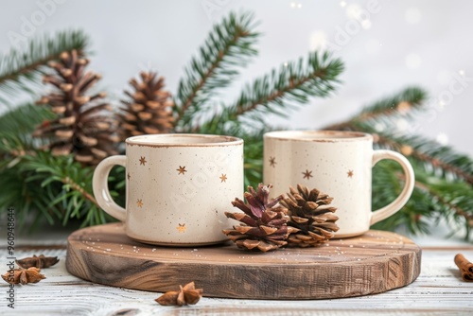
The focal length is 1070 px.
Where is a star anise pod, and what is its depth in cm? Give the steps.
Pixel: (182, 295)
Edges: (156, 301), (202, 290)
Apparent size = √((202 - 156)² + (301 - 290)²) = 47 px
True size ≈ 3.4 cm
Depth = focal length · true size / apparent size = 1070 · 3.4 / 47 = 77.4 cm
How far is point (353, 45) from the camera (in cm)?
129.1
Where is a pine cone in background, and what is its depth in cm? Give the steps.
Pixel: (77, 113)
Edges: (61, 53), (90, 164)
Apparent size = √((90 - 61)² + (164 - 53)²) = 115 px
True size ≈ 10.5 cm
Depth = focal length · true size / apparent size = 1070 · 10.5 / 115 = 97.7 cm
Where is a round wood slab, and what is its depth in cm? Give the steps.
Pixel: (245, 269)
Edges: (66, 260), (418, 269)
Apparent size = √((418 - 66)² + (269 - 260)²) = 352 px
True size ≈ 26.0 cm
Depth = focal length · true size / apparent size = 1070 · 26.0 / 352 = 79.0 cm
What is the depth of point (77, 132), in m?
0.983
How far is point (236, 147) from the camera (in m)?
0.841
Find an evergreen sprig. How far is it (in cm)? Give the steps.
Pixel: (215, 64)
Edges: (176, 124), (252, 14)
Apparent size = √((252 - 176)² + (124 - 14)²) = 134 px
True size ≈ 12.7 cm
Depth = focal length · true size / apparent size = 1070 · 12.7 / 134 = 101.4 cm
